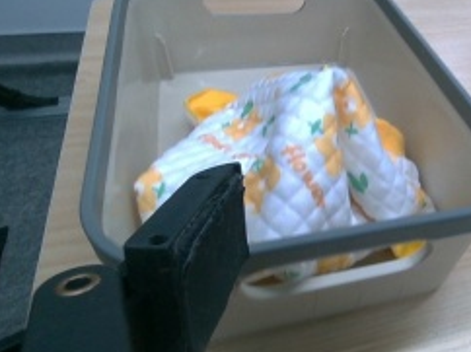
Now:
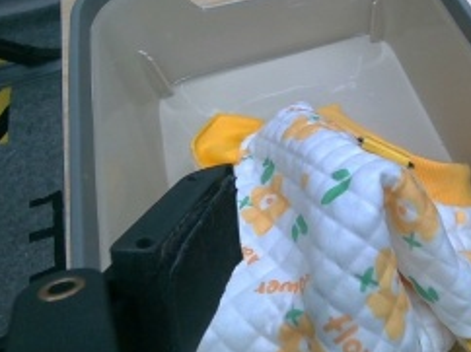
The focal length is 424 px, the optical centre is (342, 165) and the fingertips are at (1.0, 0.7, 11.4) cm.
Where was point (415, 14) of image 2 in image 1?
[375, 43]
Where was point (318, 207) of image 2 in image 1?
[286, 94]
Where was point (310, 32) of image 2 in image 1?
[291, 51]
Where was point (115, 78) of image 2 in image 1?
[136, 53]
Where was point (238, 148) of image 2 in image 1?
[223, 107]
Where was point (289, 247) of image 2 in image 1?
[258, 141]
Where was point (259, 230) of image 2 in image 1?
[235, 138]
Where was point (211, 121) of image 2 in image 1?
[202, 91]
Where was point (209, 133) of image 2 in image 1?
[200, 98]
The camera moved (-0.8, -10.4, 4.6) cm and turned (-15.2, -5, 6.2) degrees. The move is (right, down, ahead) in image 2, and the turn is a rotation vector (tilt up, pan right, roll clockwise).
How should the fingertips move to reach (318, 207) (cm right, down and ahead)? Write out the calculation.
In image 1: (286, 94)
Lens distortion: small
With the camera's turn undone = (286, 94) rotated by (15.2, 5, -6.2) degrees = (306, -23)
Disparity in y = -23 - 207 = -230 px
Pixels from centre = -23 - 165 = -188 px
Depth = (focal length × move down - pixels from centre × move ahead) / disparity = (424 × (-10.4) - (-188) × 4.6) / (-230) = (-4409.6 - (-864.8)) / (-230) = -3544.8 / (-230) = 15.4 cm
Right of the camera = (x - centre x) × depth / focal length = (318 - 342) × 15.4 / 424 = -0.9 cm
Down from the camera = (y - centre y) × depth / focal length = (207 - 165) × 15.4 / 424 = 1.5 cm
Offset = (right, down, depth) - fingertips = (-0.9, 1.5, 15.4) - (1.0, 0.7, 11.4) = (-1.9, 0.8, 4.0) cm
Would closing now pinch that exact spot? no
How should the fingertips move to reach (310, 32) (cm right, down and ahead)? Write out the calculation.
In image 1: (291, 51)
Lens distortion: small
With the camera's turn undone = (291, 51) rotated by (15.2, 5, -6.2) degrees = (305, -75)
Disparity in y = -75 - 32 = -107 px
Pixels from centre = -75 - 165 = -240 px
Depth = (focal length × move down - pixels from centre × move ahead) / disparity = (424 × (-10.4) - (-240) × 4.6) / (-107) = (-4409.6 - (-1104)) / (-107) = -3305.6 / (-107) = 30.9 cm
Right of the camera = (x - centre x) × depth / focal length = (310 - 342) × 30.9 / 424 = -2.3 cm
Down from the camera = (y - centre y) × depth / focal length = (32 - 165) × 30.9 / 424 = -9.7 cm
Offset = (right, down, depth) - fingertips = (-2.3, -9.7, 30.9) - (1.0, 0.7, 11.4) = (-3.3, -10.4, 19.5) cm
Would closing now pinch that exact spot? no
